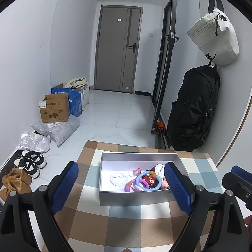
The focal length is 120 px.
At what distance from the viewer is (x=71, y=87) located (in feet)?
4.116

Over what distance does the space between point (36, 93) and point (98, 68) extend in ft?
5.634

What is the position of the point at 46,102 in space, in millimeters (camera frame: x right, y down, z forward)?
(-678, -218, 852)

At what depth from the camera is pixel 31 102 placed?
2.591 feet

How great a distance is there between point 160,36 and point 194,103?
2202mm

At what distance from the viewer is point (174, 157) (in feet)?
0.891

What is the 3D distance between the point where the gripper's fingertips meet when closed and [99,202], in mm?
139

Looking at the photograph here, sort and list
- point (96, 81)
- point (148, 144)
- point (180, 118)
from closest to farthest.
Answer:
point (180, 118), point (148, 144), point (96, 81)

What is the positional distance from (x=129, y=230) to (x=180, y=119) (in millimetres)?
530

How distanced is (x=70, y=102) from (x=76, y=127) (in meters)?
0.274

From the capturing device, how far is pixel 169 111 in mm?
1195

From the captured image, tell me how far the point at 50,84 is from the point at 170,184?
1373 mm

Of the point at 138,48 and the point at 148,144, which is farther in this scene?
the point at 138,48

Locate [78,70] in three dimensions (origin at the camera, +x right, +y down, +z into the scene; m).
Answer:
(-0.762, -0.929, 1.714)

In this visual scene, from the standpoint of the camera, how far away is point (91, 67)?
2.218m

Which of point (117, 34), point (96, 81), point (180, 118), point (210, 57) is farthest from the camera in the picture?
point (96, 81)

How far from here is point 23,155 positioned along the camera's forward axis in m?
0.635

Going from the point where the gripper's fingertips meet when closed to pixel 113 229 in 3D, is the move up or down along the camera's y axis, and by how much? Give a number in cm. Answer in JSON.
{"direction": "down", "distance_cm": 14.2}

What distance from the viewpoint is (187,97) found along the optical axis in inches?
20.43

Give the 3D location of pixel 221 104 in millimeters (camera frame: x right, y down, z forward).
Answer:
(446, -106, 417)

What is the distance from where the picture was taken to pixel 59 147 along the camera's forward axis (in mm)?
873

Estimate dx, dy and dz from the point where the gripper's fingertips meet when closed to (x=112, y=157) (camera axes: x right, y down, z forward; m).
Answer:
(-0.024, 0.028, 0.125)

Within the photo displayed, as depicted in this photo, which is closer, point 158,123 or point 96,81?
point 158,123

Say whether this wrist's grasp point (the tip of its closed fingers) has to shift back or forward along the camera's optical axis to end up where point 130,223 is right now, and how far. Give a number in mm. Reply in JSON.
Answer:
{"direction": "forward", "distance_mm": 39}

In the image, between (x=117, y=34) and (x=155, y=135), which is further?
(x=117, y=34)

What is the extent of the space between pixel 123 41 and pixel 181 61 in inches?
62.99

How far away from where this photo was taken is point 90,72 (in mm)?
2269
